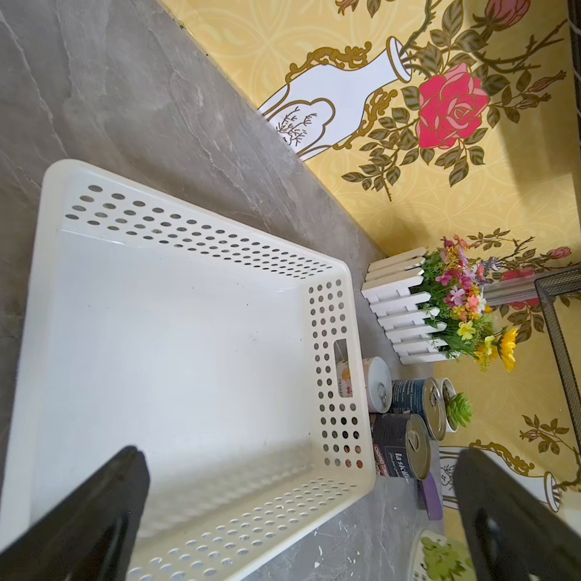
Q1. gap between jaw tips and the white perforated basket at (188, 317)? Roughly is fine.
A1. Distance is 26 centimetres.

